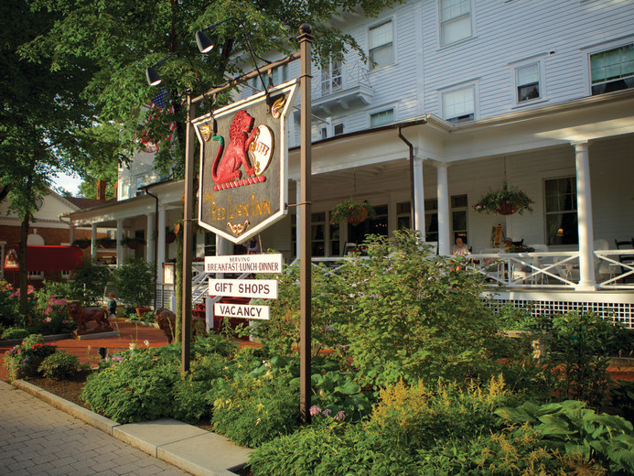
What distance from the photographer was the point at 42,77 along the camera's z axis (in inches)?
575

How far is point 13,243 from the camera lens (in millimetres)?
30993

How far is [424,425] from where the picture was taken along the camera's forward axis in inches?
154

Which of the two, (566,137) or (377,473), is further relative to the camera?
(566,137)

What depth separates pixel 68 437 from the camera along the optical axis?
534 cm

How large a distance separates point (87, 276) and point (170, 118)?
545 inches

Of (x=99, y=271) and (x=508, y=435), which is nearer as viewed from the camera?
(x=508, y=435)

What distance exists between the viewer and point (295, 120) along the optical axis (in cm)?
2126

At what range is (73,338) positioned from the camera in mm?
13714

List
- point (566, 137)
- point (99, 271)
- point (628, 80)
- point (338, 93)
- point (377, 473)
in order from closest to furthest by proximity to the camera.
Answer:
point (377, 473) < point (566, 137) < point (628, 80) < point (338, 93) < point (99, 271)

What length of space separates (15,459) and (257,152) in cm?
413

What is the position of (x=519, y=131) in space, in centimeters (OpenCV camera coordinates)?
(505, -266, 1166)

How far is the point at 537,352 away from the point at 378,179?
11534 mm

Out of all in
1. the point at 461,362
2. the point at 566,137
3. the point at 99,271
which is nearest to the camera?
the point at 461,362

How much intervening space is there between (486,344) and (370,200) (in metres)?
13.0

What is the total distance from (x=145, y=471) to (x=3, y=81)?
13.9 m

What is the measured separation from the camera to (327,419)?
451 centimetres

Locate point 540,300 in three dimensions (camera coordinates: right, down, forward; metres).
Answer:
(5.13, 1.44, 10.72)

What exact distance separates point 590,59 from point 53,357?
15.5 metres

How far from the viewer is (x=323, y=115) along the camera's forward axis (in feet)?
63.8

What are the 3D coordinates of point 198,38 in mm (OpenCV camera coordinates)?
(-1397, -2336, 5458)

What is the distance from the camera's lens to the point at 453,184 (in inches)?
626

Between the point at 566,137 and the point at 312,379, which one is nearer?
the point at 312,379
